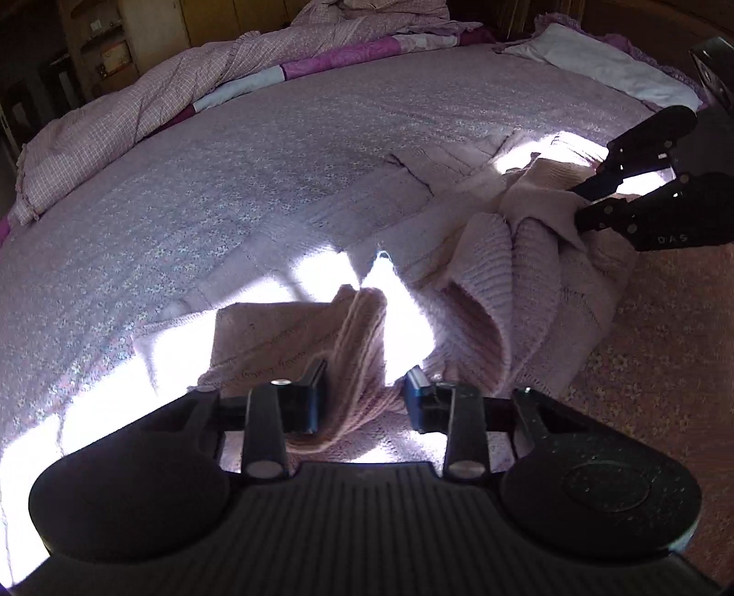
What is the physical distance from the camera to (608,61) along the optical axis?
67.3cm

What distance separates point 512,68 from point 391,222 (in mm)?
789

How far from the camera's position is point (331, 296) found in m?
0.23

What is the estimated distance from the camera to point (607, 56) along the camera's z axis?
0.69m

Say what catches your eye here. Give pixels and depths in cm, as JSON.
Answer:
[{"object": "bed", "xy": [258, 183], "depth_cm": 37.7}]

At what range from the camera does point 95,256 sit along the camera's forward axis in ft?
1.06

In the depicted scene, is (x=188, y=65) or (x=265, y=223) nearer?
(x=265, y=223)

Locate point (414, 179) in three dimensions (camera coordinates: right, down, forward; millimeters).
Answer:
(48, -108, 329)

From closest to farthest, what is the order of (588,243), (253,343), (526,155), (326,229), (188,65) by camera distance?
1. (253,343)
2. (588,243)
3. (326,229)
4. (526,155)
5. (188,65)

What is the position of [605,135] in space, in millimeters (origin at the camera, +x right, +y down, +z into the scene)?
(374, -238, 401)

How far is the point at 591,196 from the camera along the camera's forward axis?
0.727 ft

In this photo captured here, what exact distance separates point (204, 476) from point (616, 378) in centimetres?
20.8

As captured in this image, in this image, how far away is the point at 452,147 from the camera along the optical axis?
36.7cm

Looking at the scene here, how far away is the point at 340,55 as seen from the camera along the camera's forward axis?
900 mm

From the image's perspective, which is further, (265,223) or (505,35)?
(505,35)

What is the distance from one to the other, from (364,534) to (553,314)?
165 millimetres

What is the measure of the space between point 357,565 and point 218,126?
727 mm

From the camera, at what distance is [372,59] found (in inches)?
36.75
